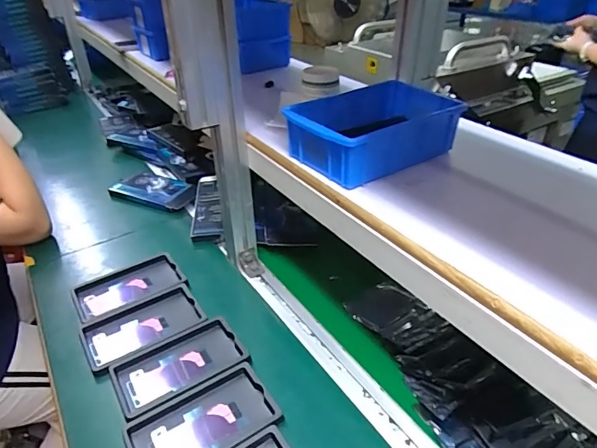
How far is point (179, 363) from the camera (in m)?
0.57
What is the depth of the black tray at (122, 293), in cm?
70.7
